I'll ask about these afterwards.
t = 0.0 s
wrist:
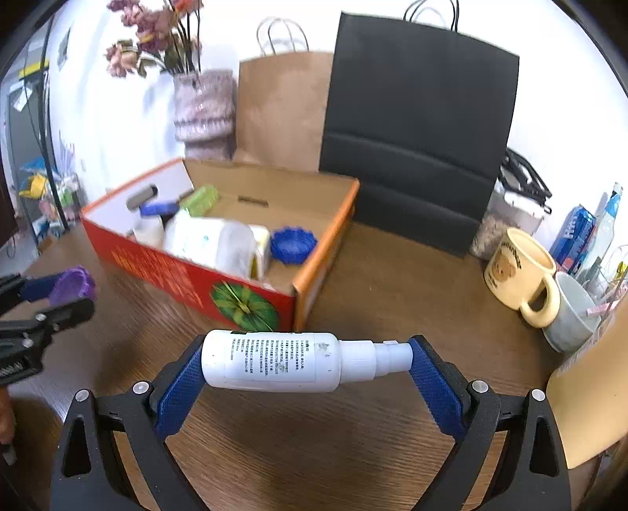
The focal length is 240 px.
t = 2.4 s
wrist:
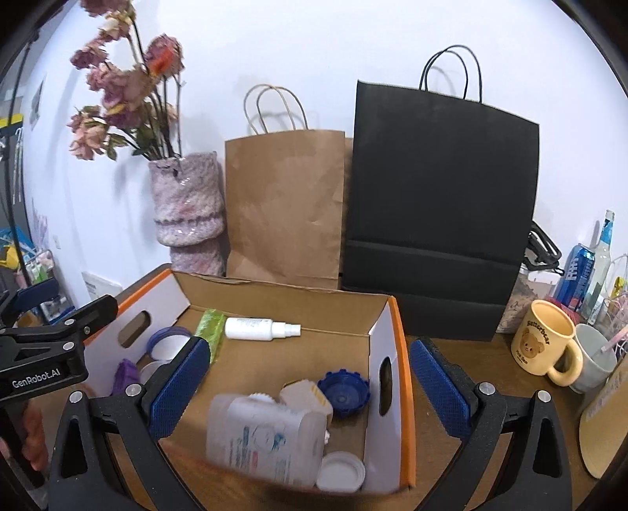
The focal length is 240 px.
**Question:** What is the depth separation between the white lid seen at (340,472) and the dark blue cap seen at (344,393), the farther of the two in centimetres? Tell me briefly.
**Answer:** My estimate is 6.8 centimetres.

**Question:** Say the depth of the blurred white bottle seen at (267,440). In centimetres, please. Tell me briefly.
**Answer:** 12.1 centimetres or so.

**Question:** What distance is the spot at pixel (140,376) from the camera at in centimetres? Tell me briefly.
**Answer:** Close to 19.1 centimetres.

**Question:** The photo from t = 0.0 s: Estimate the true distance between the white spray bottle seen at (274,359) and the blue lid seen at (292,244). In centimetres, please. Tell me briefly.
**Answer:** I'd say 17.8 centimetres.

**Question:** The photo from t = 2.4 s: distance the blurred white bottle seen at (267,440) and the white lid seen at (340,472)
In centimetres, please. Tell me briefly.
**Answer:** 8.0 centimetres or so.

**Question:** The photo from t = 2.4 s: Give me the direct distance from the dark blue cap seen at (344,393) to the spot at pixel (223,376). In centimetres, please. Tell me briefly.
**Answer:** Just about 13.4 centimetres.

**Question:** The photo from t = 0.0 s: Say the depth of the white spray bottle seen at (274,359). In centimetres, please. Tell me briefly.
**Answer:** The camera is 9.1 centimetres from the white spray bottle seen at (274,359).

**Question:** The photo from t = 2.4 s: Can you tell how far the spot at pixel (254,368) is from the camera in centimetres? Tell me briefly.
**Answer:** 25.5 centimetres.

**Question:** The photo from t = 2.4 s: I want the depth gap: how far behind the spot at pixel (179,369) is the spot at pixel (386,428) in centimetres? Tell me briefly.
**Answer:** My estimate is 7.6 centimetres.

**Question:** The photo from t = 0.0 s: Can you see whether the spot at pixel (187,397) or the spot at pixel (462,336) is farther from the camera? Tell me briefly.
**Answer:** Looks like the spot at pixel (462,336).

